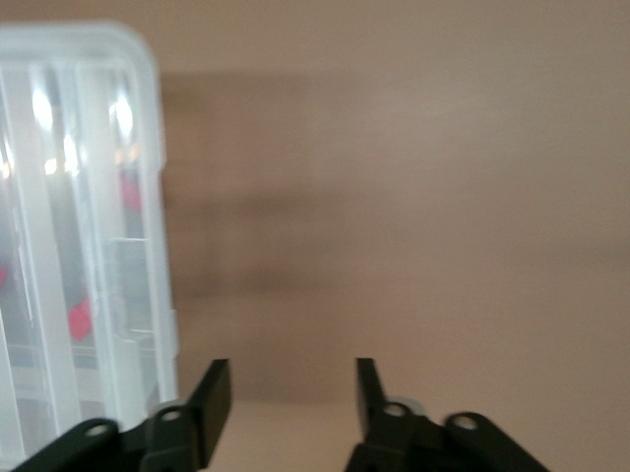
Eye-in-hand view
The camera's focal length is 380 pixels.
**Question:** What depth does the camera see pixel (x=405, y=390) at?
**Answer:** About 49.4 cm

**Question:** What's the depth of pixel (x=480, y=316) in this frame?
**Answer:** About 46.8 cm

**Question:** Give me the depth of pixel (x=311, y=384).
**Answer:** About 49.7 cm

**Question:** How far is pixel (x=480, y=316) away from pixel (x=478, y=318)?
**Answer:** About 0.3 cm

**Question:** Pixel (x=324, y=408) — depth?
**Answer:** About 50.2 cm

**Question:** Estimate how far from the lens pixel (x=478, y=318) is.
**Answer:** About 46.8 cm

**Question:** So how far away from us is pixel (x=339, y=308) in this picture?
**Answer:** About 47.9 cm

